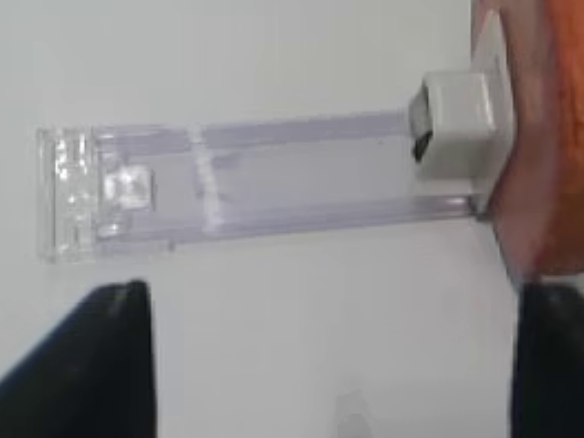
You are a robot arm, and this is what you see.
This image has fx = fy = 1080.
**Question:** what depth is point x=96, y=72 at
In mm, please. Number only.
**Answer:** 331

**Question:** what depth is point x=451, y=345 at
In mm, please. Number only.
**Answer:** 307

**Question:** what depth is point x=482, y=18 at
In mm, please. Number only.
**Answer:** 288

**Question:** what depth is point x=509, y=116 at
In mm, please. Number only.
**Answer:** 262

**Question:** what depth is point x=418, y=25 at
In mm, please. Number only.
**Answer:** 336

**Question:** what depth is point x=9, y=52 at
In mm, please. Number only.
**Answer:** 332

